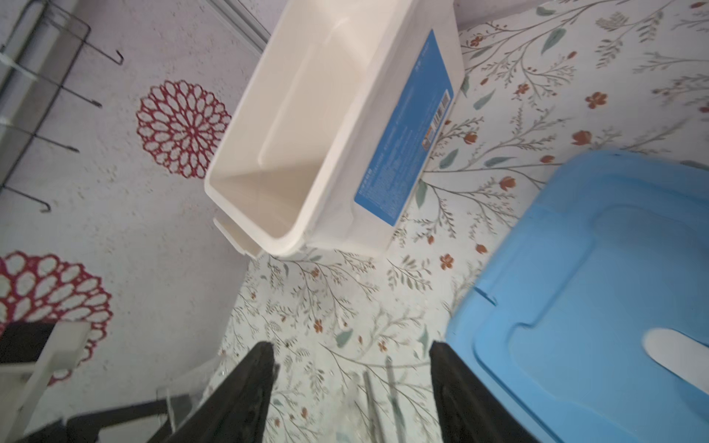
Q1. Suppose the gripper grabbed at its current spot and missed the blue lid; from the camera's view, was the miss to the left or right of the blue lid? Format: JSON
A1. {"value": "left"}

Q2. Turning the camera which way, left or right, would fail to move the blue lid toward the centre of the frame? Format: JSON
A2. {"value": "left"}

